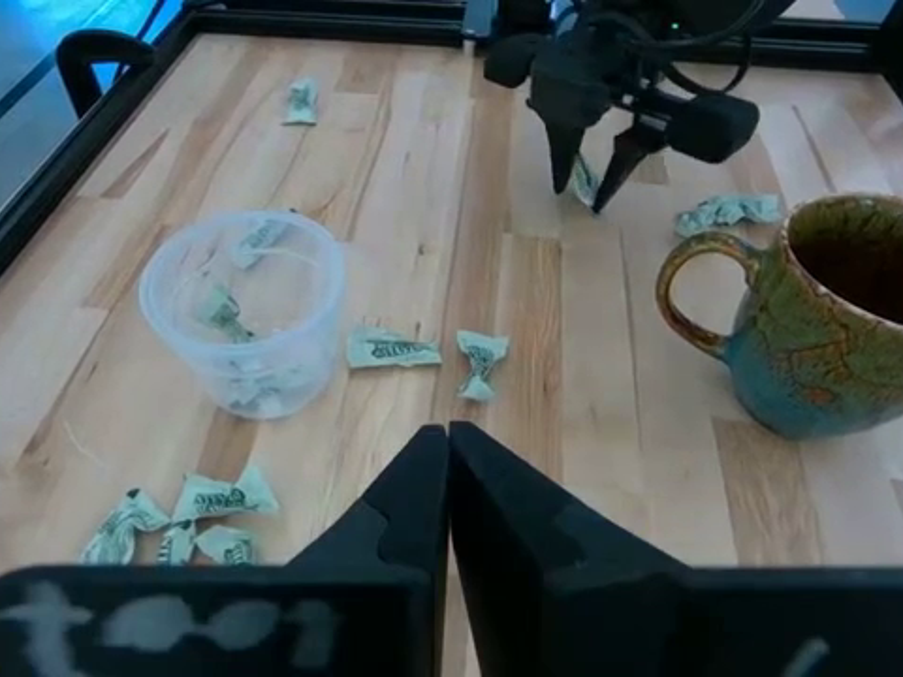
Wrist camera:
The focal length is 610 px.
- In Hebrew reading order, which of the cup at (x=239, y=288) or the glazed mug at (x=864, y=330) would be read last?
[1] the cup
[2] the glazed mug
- 1
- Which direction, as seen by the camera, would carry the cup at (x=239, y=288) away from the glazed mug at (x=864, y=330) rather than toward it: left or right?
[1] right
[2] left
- 2
